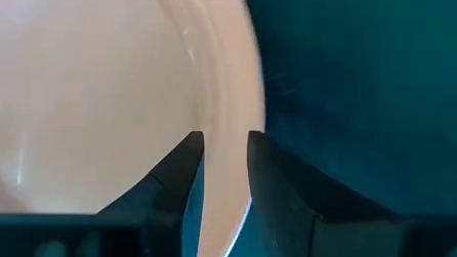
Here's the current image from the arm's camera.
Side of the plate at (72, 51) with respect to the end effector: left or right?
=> left
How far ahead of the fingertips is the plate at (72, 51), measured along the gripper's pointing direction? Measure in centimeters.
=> 10.0
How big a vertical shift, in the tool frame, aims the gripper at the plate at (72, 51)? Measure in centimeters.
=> up by 0.9
